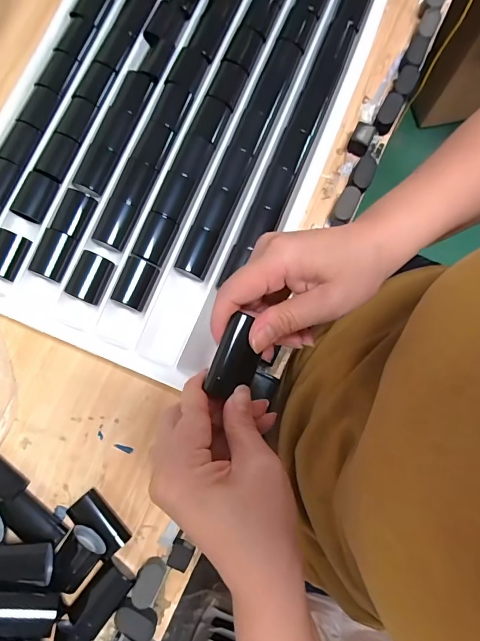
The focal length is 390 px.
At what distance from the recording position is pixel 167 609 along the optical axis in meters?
0.34

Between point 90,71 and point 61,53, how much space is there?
0.136 ft

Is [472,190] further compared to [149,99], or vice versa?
[149,99]

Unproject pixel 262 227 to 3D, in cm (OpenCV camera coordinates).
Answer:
(1.9, -9.1, 40.4)

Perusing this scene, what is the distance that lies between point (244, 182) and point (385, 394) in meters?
0.27

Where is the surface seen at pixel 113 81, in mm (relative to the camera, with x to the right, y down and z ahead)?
(-141, -258, 439)

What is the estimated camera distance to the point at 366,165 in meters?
0.43

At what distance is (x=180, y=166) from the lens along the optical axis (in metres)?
0.41

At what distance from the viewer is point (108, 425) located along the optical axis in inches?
14.52

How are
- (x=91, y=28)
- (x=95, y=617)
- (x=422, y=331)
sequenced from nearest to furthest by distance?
(x=422, y=331) → (x=95, y=617) → (x=91, y=28)

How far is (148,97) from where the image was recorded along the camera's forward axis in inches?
16.93

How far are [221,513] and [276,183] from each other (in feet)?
1.06

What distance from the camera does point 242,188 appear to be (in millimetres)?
411

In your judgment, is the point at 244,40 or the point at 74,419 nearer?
the point at 74,419

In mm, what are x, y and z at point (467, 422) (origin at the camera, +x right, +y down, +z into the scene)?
(101, 47, 182)

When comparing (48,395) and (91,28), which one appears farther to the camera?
(91,28)

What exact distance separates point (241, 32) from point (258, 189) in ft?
0.61

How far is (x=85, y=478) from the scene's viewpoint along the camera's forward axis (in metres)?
0.36

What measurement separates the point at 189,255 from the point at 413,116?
111.5 centimetres

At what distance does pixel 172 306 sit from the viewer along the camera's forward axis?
0.38 m

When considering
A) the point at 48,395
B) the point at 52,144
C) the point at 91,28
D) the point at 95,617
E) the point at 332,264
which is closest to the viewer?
the point at 332,264

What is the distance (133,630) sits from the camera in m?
0.31

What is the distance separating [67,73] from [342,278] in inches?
15.81
